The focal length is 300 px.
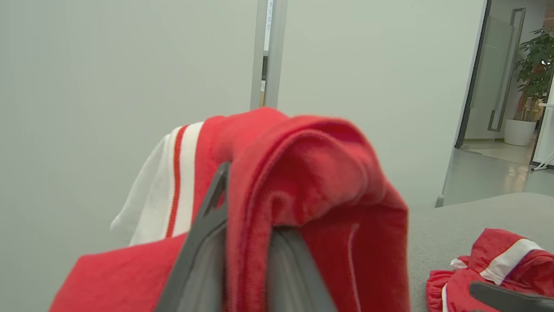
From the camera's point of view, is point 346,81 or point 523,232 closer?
point 523,232

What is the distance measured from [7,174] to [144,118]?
30.6 centimetres

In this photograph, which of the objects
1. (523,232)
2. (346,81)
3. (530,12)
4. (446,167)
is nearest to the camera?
(523,232)

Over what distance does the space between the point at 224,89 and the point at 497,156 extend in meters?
4.050

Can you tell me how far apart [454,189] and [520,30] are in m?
3.217

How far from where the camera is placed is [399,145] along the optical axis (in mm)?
1199

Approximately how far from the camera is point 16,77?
51.0 centimetres

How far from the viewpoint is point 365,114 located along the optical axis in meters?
1.064

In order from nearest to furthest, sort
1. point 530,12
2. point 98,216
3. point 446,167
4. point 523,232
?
point 98,216 < point 523,232 < point 446,167 < point 530,12

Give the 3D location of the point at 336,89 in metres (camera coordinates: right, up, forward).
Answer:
(0.186, 0.208, 0.971)

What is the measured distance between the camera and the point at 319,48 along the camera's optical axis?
89.7 centimetres

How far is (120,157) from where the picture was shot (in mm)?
657

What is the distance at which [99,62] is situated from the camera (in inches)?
23.20

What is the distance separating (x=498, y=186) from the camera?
8.712 ft

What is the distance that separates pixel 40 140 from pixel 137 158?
20.5cm

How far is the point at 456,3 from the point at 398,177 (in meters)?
0.688

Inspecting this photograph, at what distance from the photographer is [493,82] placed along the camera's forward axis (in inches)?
170.62

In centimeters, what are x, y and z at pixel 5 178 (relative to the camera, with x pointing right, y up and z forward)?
(-55.7, -4.8, 53.5)

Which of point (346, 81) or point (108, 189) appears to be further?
point (346, 81)

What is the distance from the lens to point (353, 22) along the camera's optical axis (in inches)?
37.07

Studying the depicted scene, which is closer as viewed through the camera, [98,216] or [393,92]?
[98,216]

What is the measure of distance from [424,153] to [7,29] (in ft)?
4.564

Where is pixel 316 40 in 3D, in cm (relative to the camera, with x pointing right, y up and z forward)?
(11.4, 33.6, 88.7)
